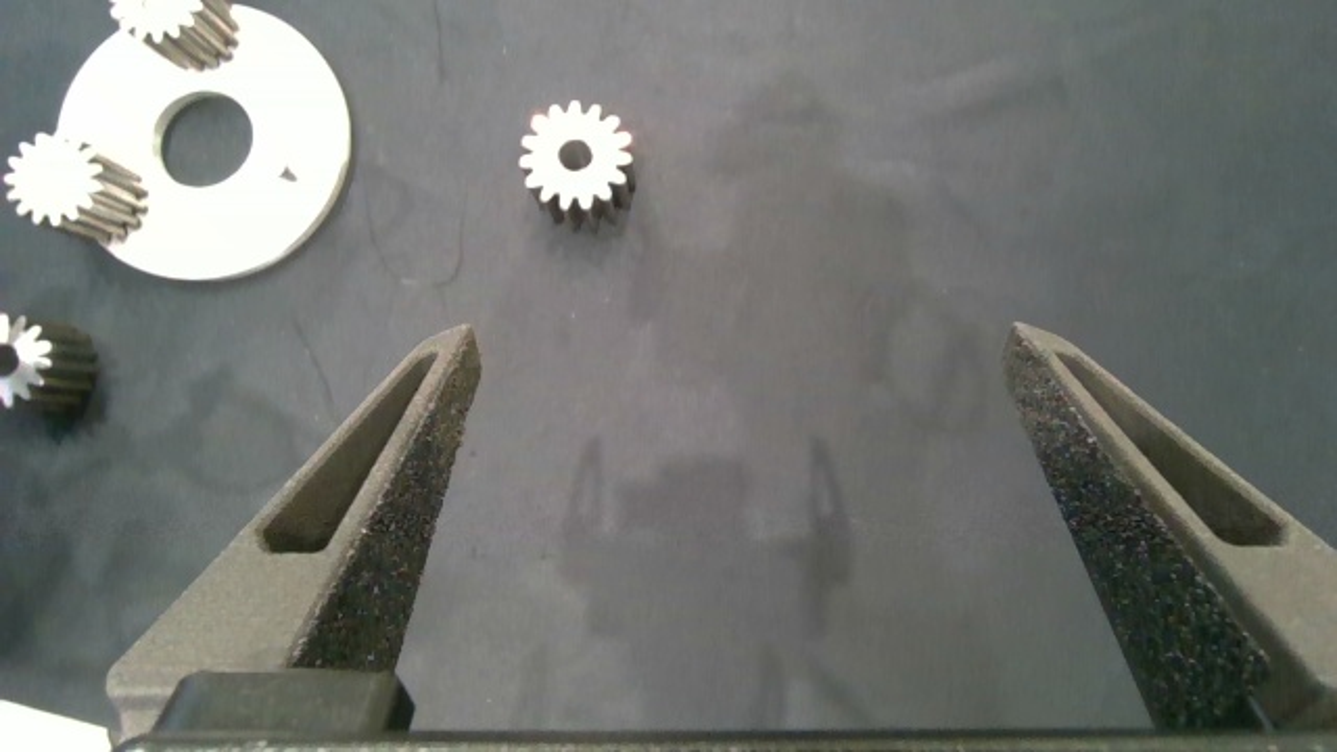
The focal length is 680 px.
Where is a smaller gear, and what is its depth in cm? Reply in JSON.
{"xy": [49, 358], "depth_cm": 30.0}
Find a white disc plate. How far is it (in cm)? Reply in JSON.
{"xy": [220, 230], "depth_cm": 32.5}
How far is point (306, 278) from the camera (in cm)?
32.8
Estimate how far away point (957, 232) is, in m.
0.326
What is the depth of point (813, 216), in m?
0.328
